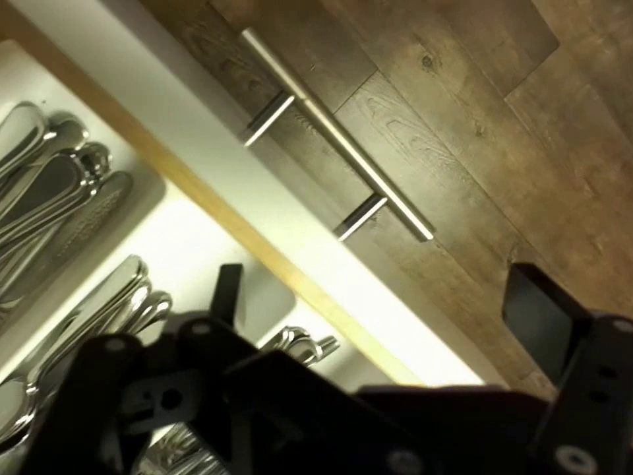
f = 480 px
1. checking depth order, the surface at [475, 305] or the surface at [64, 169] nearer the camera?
That would be the surface at [64, 169].
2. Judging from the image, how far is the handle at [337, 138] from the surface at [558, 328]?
Just about 7.1 inches.
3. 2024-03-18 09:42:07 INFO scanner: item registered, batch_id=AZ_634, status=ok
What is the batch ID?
The batch ID is AZ_634.
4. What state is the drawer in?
Pulled open
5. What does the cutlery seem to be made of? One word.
Metal
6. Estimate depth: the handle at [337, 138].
Estimated at 11.2 inches.
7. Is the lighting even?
No, bright patches and darker areas
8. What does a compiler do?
A compiler translates source code into another form, usually machine code, that a computer can run.
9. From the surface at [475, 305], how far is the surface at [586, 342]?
About 46.4 inches, straight-line.
